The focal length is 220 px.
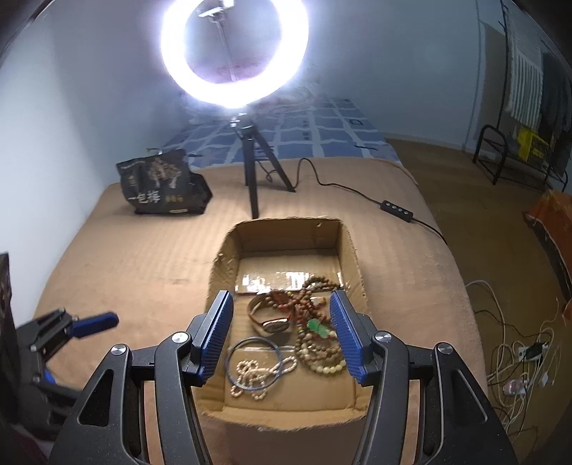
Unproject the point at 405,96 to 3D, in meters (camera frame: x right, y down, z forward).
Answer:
(0.924, -1.050, 1.193)

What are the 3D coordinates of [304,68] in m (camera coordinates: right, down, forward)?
(0.113, -0.814, 0.823)

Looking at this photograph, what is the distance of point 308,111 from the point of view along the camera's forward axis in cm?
99.3

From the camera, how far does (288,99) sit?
95.7cm

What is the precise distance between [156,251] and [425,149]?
181.8 cm

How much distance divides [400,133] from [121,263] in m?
1.879

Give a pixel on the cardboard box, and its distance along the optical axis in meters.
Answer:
[352,265], 0.265 meters

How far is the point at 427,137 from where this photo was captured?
138.7 centimetres

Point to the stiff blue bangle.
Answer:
(234, 352)

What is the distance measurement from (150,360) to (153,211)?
1.613 feet

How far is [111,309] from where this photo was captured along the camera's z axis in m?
0.299

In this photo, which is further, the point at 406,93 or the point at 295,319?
the point at 406,93

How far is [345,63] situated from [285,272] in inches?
59.78

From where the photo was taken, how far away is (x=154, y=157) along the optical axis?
38.0cm

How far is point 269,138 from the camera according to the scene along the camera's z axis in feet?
2.481

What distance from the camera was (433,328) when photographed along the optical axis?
0.768 ft

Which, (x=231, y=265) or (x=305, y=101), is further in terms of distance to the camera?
(x=305, y=101)

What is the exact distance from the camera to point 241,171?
0.565m

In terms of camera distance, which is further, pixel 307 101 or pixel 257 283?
pixel 307 101
